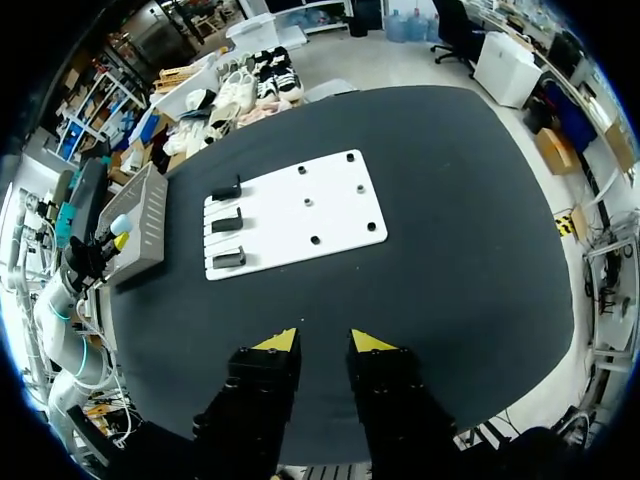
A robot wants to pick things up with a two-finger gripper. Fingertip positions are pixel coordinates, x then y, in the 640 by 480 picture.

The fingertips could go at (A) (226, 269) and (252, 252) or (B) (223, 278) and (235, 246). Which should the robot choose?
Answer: B

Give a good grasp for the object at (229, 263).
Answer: [[232, 249], [236, 274]]

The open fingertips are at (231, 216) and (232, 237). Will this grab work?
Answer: Yes

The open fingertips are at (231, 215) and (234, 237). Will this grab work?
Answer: Yes

